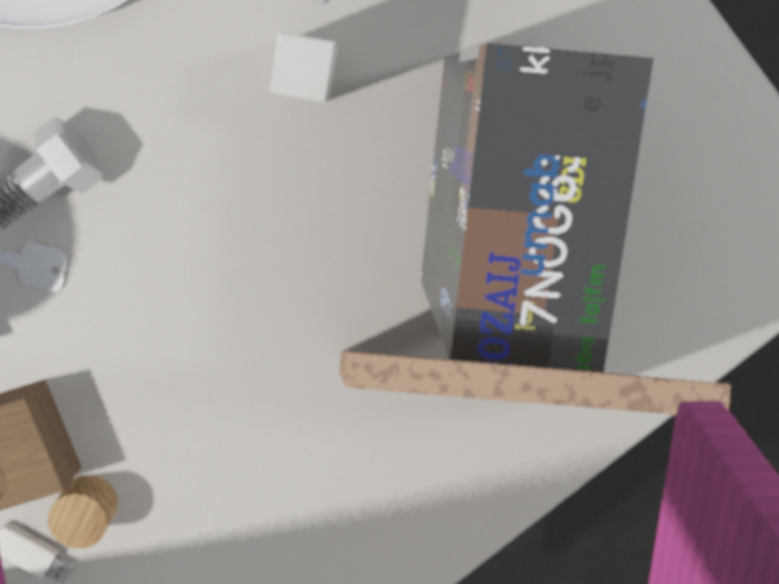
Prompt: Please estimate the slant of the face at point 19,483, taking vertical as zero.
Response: 90°

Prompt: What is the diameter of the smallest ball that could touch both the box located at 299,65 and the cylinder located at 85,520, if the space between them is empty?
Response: 223 mm

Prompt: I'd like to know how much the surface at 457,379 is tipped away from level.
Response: 15°

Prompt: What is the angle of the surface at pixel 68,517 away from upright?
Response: 90°

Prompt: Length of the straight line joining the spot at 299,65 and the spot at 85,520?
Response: 255 mm

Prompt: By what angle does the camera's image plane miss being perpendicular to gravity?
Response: 11°

